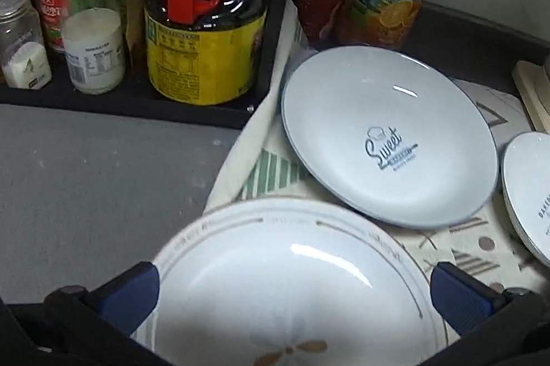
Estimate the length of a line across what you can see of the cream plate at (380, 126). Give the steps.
Real size ~ 20.8 cm
Opposite edges: (287, 82), (492, 191)
Size in the image = sqrt((492 - 287)**2 + (191 - 82)**2) = 232 px
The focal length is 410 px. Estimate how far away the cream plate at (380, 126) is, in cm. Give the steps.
Distance from the camera = focal length * real size / size in the image = 410 * 20.8 / 232 = 36.8 cm
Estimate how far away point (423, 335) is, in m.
0.263
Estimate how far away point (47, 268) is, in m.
0.263
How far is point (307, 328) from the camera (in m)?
0.270
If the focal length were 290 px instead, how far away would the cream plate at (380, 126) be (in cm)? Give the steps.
Distance from the camera = focal length * real size / size in the image = 290 * 20.8 / 232 = 26.0 cm
